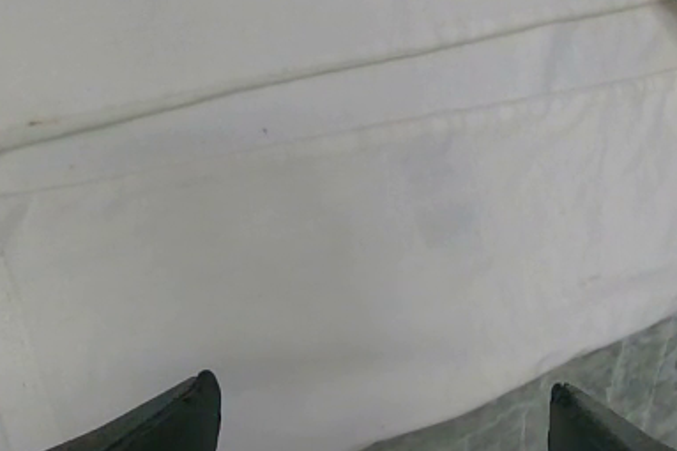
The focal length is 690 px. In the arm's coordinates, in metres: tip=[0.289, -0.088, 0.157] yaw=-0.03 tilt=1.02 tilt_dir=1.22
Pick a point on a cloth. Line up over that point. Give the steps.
Cloth: at (382, 239)
Spot straight below the gripper: (235, 375)
Gap right in the image ≈ 0.062 m
Gap up in the image ≈ 0.059 m
Image right, in the arm's axes = (cos(yaw), sin(yaw)) = (cos(-0.03), sin(-0.03)) = (1.000, -0.030)
Image up, in the arm's axes = (-sin(yaw), cos(yaw)) = (0.030, 1.000)
Move = gap right × image right + gap up × image up = 0.062 × (1.000, -0.030) + 0.059 × (0.030, 1.000) = (0.064, 0.057) m
New position = tip + move = (0.289, -0.088) + (0.064, 0.057) = (0.353, -0.031) m
Length of the move = √(0.064² + 0.057²) = 0.086 m
Already lined up (within 0.02 m)? 0.086 ≥ 0.02, so no
